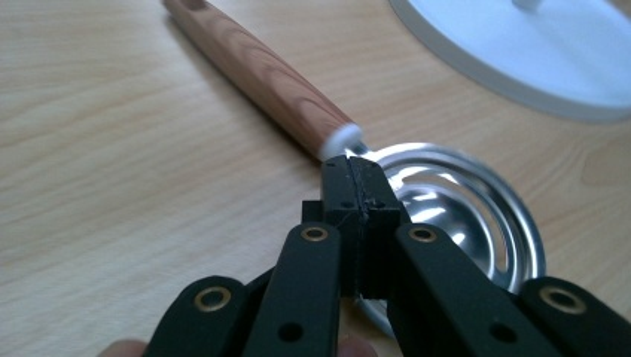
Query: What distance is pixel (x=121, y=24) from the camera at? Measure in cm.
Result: 15.4 centimeters.
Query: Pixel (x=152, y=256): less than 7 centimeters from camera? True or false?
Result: False.
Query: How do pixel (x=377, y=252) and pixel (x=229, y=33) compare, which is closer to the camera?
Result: Pixel (x=377, y=252).
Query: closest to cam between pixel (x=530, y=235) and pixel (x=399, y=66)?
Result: Pixel (x=530, y=235).
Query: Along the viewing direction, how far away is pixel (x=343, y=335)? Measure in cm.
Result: 8.7 centimeters.
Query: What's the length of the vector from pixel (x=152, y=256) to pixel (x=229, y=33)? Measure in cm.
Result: 9.8 centimeters.
